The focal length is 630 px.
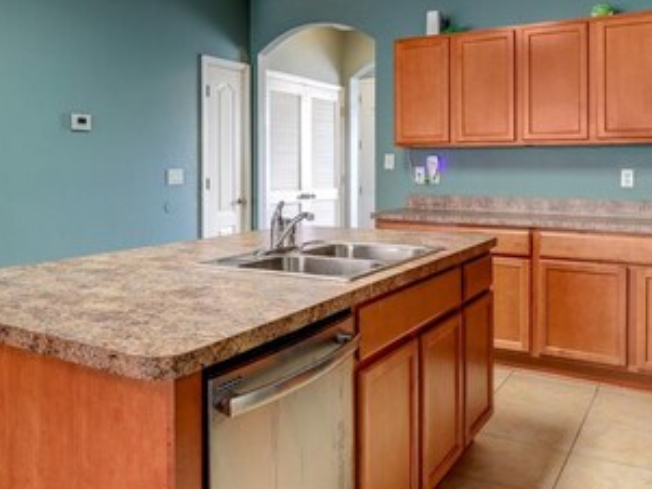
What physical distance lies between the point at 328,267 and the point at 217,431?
1.16 meters

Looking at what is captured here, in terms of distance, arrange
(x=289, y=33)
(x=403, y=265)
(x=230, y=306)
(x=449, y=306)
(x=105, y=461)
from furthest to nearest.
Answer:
(x=289, y=33) → (x=449, y=306) → (x=403, y=265) → (x=230, y=306) → (x=105, y=461)

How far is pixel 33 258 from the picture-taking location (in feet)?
12.5

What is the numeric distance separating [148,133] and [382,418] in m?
3.26

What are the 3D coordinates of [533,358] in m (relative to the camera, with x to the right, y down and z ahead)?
(1.25, 0.67, 4.19)

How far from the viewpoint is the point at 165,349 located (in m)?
1.12

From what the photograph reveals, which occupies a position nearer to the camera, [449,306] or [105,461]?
[105,461]

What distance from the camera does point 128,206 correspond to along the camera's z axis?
4.39 meters

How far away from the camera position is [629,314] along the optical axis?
150 inches

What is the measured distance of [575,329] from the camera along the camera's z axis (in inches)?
155

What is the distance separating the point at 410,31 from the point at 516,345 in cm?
241

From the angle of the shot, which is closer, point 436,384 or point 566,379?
point 436,384

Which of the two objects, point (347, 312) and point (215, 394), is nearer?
point (215, 394)

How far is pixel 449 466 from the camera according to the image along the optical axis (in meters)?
2.53

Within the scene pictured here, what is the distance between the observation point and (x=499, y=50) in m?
4.25

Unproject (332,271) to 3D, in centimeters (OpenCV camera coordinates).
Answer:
(1, 9, 236)

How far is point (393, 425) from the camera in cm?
200

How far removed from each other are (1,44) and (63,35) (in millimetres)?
464

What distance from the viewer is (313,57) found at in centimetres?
667

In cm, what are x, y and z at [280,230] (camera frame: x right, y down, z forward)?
(-18, -6, 243)

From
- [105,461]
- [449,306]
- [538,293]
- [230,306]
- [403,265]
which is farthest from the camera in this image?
[538,293]

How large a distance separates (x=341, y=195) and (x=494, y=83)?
3.36 meters

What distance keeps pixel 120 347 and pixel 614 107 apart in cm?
372
